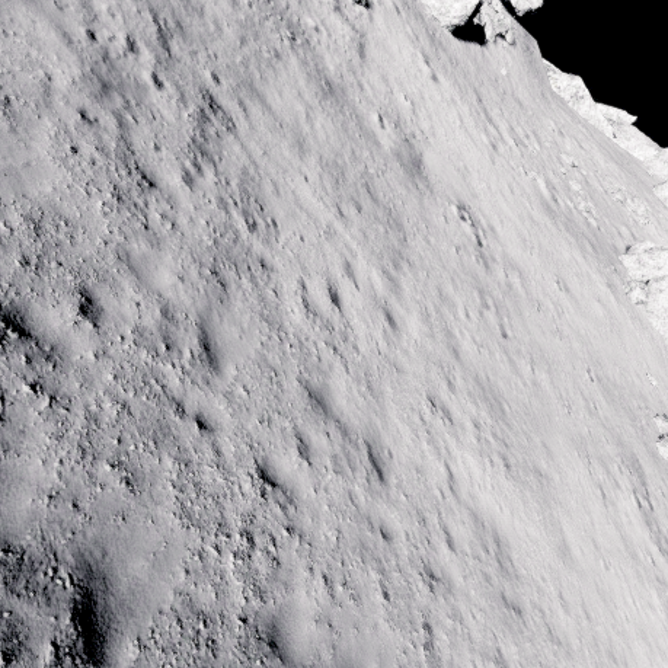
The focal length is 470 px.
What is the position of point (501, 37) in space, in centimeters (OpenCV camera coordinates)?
(1214, -2172, 3572)

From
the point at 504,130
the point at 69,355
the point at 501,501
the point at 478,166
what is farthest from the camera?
the point at 504,130

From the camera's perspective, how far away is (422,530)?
9.37 meters

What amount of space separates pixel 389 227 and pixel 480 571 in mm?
9584

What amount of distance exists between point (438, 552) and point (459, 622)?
1.24 metres

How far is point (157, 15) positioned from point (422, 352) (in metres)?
10.7

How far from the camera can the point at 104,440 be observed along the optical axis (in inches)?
221

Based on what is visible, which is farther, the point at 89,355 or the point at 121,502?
the point at 89,355

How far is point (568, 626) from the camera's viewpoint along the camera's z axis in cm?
1114

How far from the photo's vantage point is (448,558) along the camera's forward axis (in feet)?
31.3

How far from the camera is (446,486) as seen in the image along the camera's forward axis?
1061cm

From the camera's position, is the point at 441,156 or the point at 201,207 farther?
the point at 441,156

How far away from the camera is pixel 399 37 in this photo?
78.4 ft

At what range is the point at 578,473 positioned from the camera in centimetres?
1463

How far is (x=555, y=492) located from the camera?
13452mm

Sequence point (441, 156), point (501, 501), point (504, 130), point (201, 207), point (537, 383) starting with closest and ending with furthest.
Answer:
point (201, 207), point (501, 501), point (537, 383), point (441, 156), point (504, 130)

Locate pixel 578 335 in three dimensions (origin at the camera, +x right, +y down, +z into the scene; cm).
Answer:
(984, 10, 1955)

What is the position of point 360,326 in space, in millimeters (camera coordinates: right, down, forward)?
(595, -157, 11235)

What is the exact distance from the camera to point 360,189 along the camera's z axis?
14487 millimetres

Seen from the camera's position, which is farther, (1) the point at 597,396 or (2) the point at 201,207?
(1) the point at 597,396

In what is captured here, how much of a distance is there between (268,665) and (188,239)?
22.5 ft

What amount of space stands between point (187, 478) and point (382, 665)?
4299mm

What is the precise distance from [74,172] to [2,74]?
1825 mm
